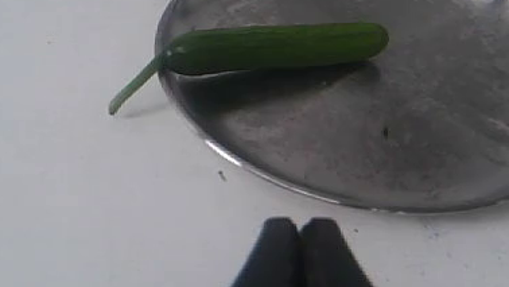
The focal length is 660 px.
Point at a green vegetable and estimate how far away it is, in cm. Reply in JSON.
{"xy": [325, 45], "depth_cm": 35.7}
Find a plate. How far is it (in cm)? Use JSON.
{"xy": [474, 109], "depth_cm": 35.4}
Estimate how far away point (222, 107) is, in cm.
34.0
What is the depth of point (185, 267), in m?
0.266
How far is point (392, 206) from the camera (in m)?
0.292
